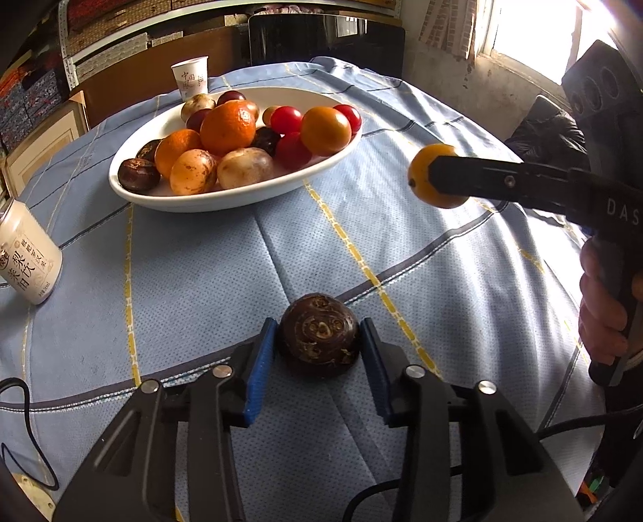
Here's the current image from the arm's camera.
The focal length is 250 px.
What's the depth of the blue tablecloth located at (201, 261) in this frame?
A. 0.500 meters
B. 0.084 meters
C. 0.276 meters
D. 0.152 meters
D

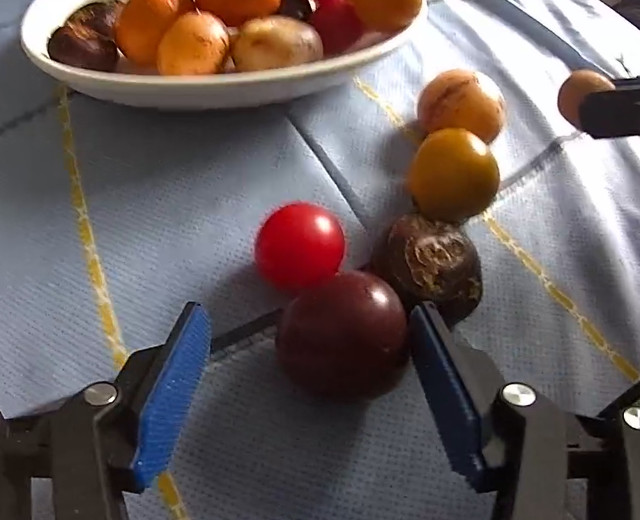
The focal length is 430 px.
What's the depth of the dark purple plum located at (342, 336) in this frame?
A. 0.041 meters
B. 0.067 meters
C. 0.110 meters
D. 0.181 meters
C

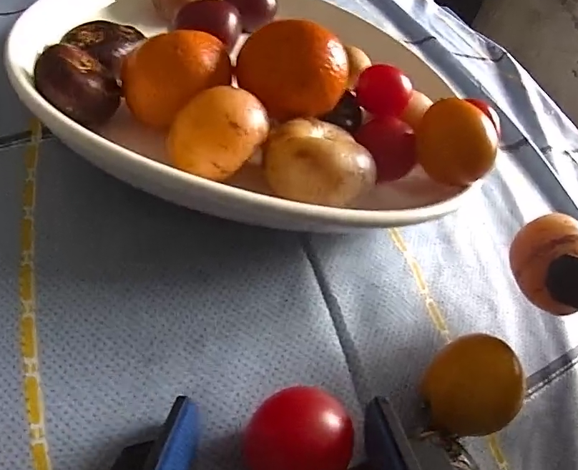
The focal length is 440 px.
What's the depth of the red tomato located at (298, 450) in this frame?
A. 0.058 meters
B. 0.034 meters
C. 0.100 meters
C

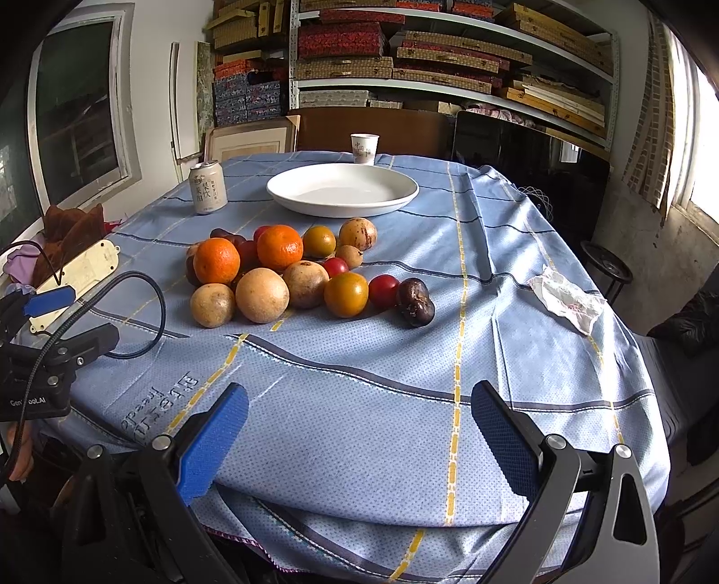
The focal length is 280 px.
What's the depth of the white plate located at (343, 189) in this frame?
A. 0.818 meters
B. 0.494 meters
B

